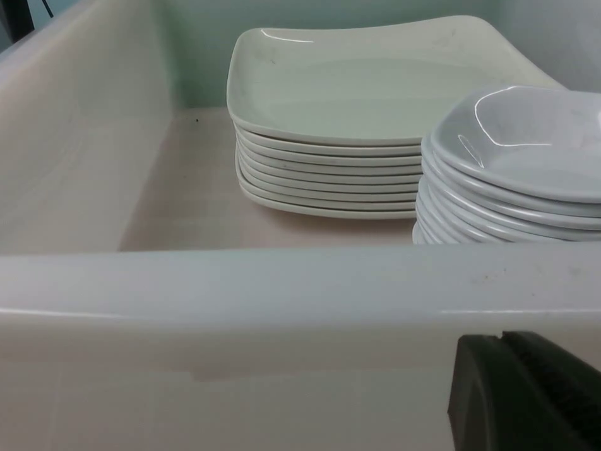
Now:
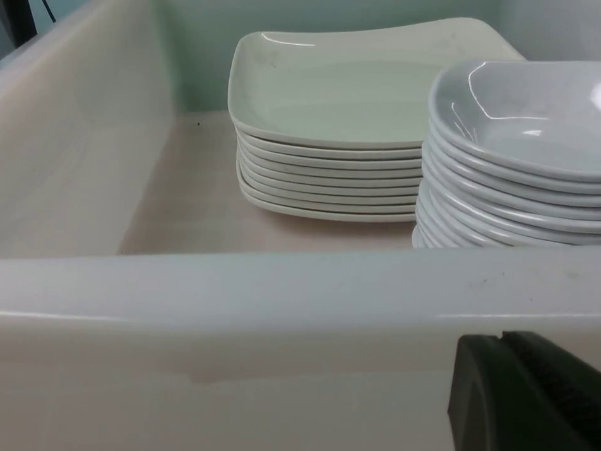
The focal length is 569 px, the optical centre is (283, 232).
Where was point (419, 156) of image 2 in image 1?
[418, 153]
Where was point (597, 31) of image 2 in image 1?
[595, 29]
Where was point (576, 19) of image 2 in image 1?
[575, 17]
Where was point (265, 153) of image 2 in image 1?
[265, 149]
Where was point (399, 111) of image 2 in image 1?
[398, 108]
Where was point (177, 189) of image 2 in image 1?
[177, 185]
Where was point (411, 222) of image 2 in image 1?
[412, 218]
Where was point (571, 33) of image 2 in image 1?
[570, 30]
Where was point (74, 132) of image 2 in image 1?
[74, 128]
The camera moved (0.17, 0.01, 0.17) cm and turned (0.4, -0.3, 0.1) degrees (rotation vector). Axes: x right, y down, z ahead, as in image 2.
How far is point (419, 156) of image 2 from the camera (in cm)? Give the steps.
Match in image 1: (418, 153)
Lens distortion: small
Without the rotation = (418, 153) rotated by (-0.4, 0.3, -0.1) degrees = (421, 157)
Parallax in x = 421 - 419 = 2 px, too small to triangulate
Depth ≈ 37.2 cm
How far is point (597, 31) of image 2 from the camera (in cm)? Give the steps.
Match in image 1: (595, 29)
Lens distortion: small
Without the rotation = (595, 29) rotated by (-0.4, 0.3, -0.1) degrees = (598, 32)
Parallax in x = 598 - 597 = 1 px, too small to triangulate
Depth ≈ 41.5 cm
